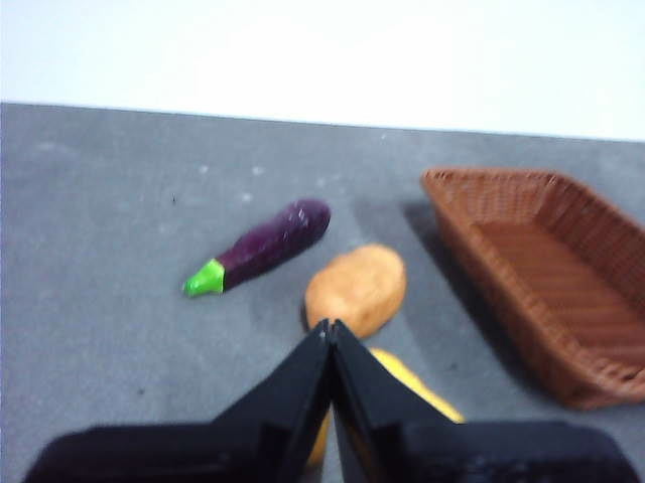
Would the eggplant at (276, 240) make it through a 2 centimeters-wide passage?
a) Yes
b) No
b

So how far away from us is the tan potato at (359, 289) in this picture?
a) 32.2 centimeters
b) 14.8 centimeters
a

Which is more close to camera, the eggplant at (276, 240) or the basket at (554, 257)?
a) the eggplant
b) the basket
a

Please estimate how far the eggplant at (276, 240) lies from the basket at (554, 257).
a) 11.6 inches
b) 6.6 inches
a

